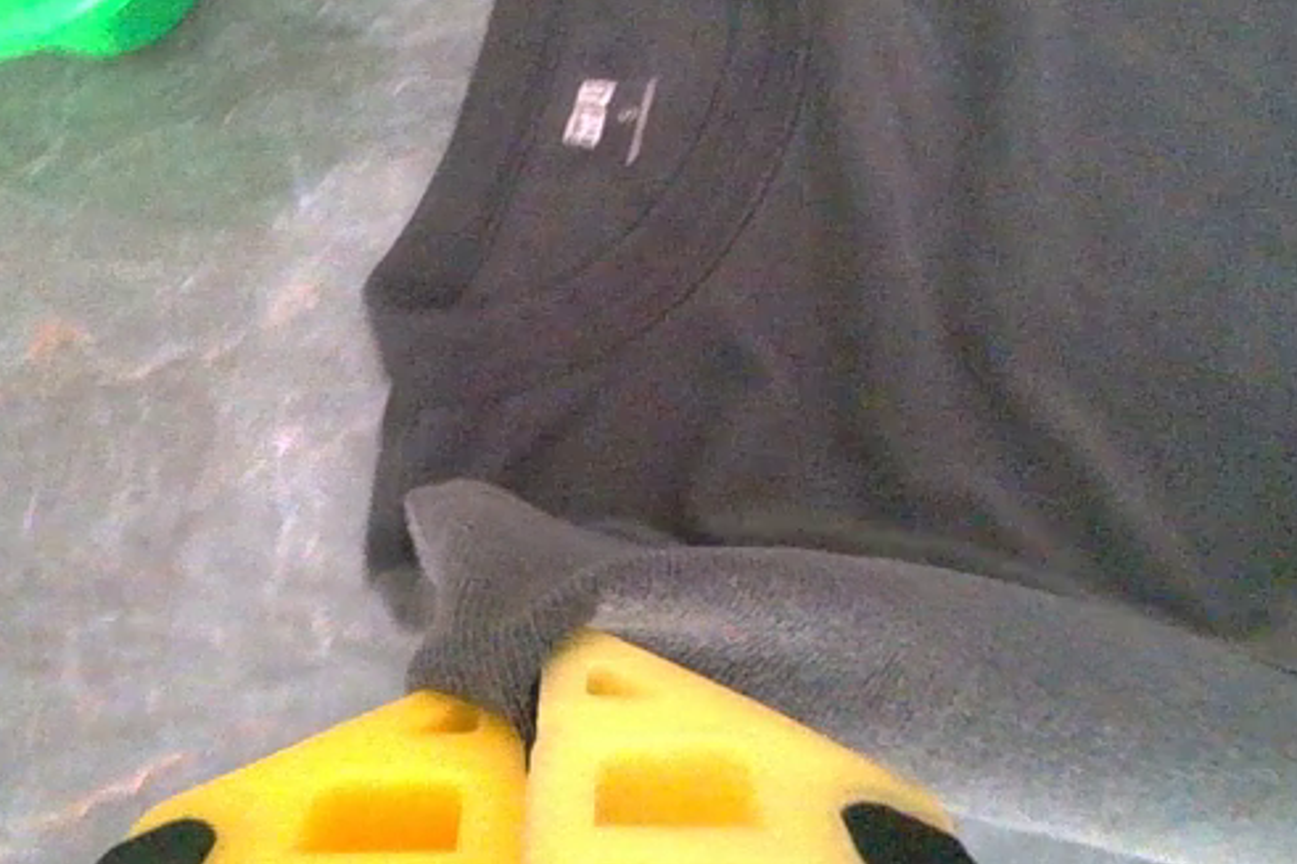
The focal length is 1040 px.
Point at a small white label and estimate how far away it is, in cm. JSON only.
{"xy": [587, 120], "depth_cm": 32.4}
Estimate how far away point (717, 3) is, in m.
0.328
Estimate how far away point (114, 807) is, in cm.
29.8
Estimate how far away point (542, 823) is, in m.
0.063
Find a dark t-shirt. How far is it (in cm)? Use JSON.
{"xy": [904, 196], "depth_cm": 31.7}
